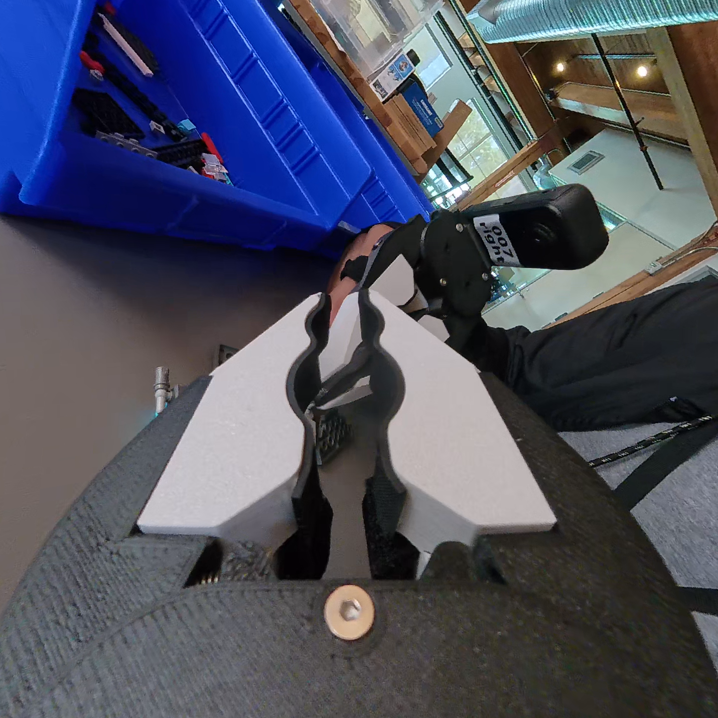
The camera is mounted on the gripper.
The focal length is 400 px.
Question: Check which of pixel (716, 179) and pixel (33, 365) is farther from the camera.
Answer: Pixel (716, 179).

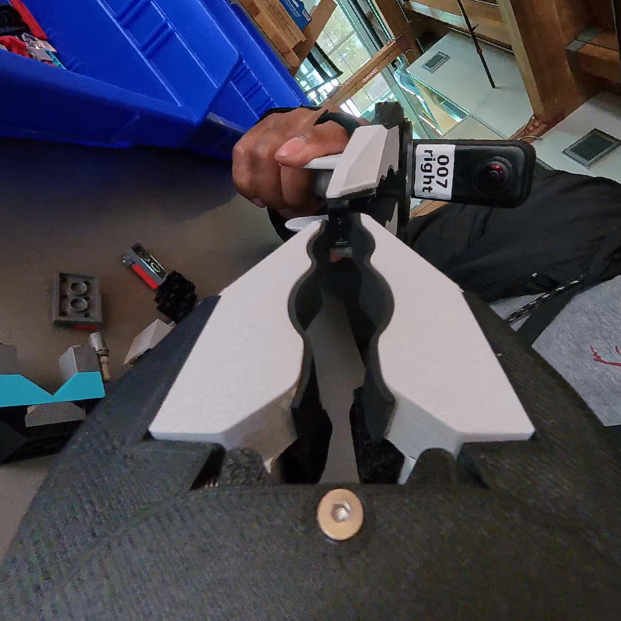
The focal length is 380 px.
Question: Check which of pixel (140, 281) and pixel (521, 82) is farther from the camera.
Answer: Pixel (521, 82).

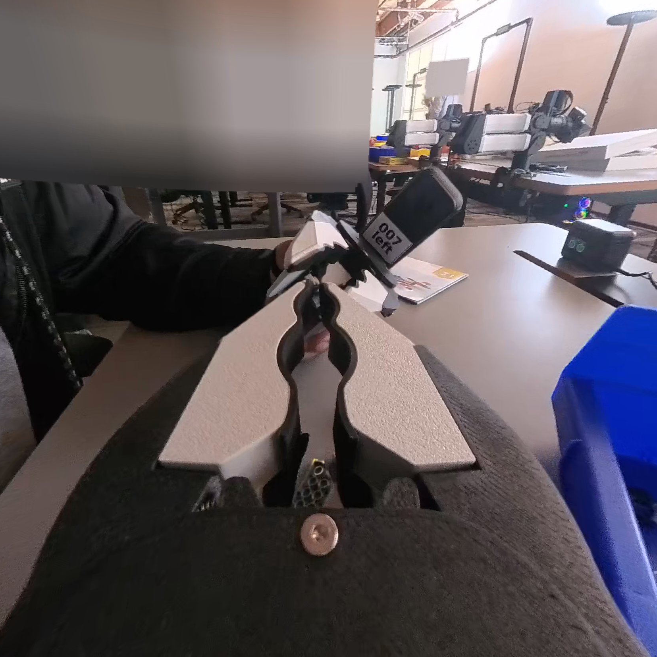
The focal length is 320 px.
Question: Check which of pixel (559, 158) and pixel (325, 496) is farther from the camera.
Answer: Pixel (559, 158).

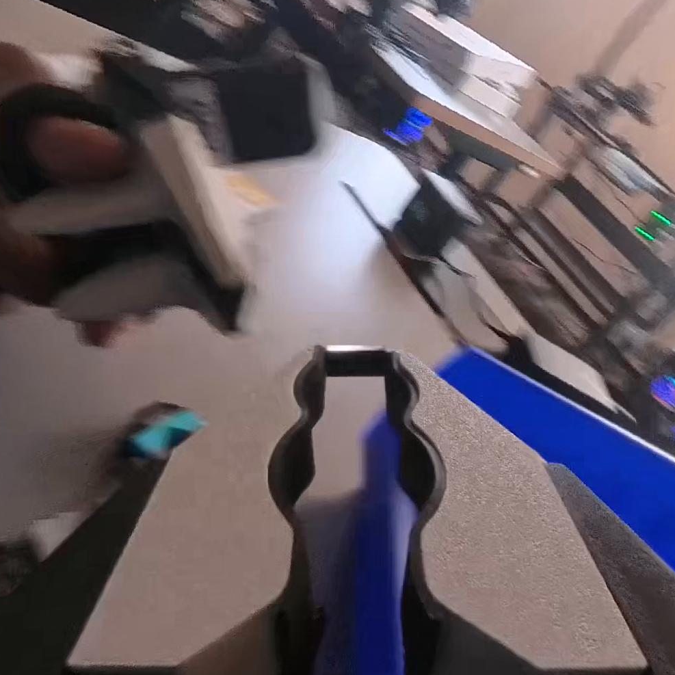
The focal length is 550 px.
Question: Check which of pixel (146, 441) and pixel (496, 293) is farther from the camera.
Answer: Pixel (496, 293).

